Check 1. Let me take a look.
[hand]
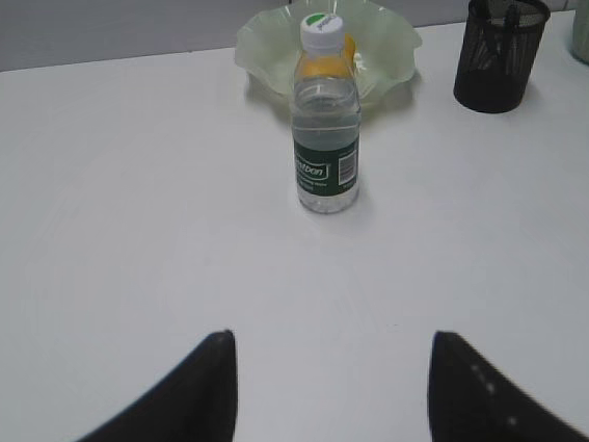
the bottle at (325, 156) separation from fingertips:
31.7 centimetres
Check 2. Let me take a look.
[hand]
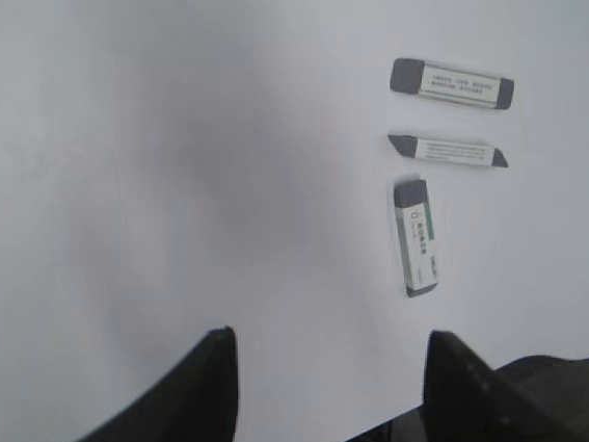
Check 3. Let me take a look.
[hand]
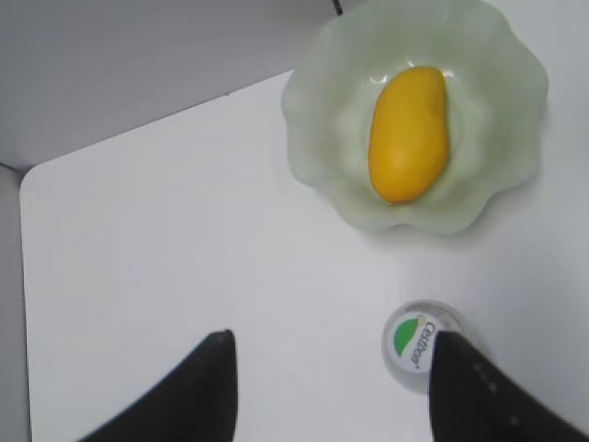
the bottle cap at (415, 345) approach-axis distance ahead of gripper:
12.4 centimetres
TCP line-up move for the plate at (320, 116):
Left by 0.4 centimetres, then up by 0.5 centimetres
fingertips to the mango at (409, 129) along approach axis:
31.7 centimetres
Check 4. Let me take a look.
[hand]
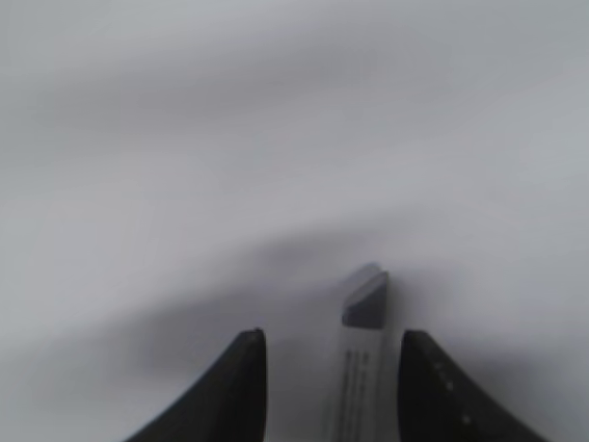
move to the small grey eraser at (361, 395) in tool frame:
Right by 0.7 centimetres, then down by 0.7 centimetres, then back by 0.2 centimetres
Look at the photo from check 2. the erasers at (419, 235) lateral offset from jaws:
Right by 4.8 centimetres
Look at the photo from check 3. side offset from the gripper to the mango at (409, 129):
Right by 6.8 centimetres
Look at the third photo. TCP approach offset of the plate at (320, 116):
36.8 centimetres
